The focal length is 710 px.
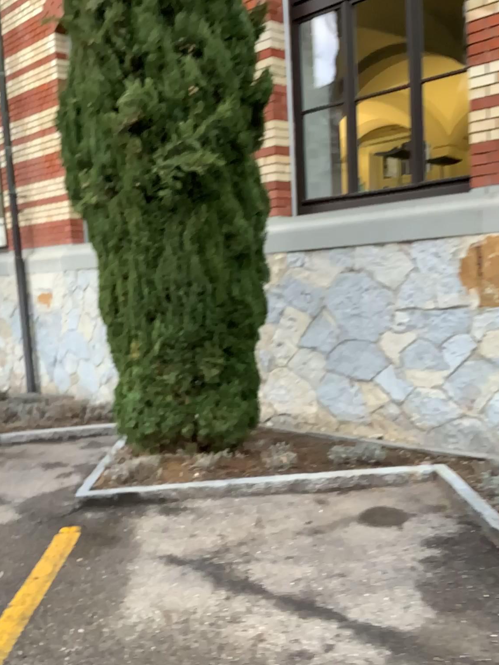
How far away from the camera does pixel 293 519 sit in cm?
400

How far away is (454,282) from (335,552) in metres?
2.18

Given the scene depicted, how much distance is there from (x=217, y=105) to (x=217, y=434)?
7.14 feet

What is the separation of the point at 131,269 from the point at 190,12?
1637mm

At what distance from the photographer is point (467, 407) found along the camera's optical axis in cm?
484

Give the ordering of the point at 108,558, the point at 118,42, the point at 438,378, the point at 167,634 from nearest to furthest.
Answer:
the point at 167,634
the point at 108,558
the point at 118,42
the point at 438,378

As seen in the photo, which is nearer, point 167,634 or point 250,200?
point 167,634

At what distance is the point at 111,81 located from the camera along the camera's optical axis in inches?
178

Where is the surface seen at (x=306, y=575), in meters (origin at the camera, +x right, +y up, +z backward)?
(0.26, -1.12, -3.24)

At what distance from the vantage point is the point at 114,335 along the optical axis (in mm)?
4853

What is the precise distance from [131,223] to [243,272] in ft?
2.68

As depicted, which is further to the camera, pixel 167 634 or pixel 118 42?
pixel 118 42

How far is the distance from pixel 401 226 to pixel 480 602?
2.85 metres

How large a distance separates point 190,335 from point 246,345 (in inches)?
17.5

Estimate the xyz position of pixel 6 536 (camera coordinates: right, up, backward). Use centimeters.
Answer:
(-142, -119, -404)

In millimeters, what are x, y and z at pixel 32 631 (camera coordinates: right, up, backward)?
(-906, -1251, -2881)

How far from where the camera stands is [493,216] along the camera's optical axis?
4.63 meters

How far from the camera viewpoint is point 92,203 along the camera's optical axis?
4736 millimetres

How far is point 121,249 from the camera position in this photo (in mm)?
4690

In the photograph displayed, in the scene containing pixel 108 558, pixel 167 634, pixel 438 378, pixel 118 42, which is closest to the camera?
pixel 167 634

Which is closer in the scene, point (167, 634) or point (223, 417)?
point (167, 634)

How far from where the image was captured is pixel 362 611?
2.86m

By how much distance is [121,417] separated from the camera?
4.87 m
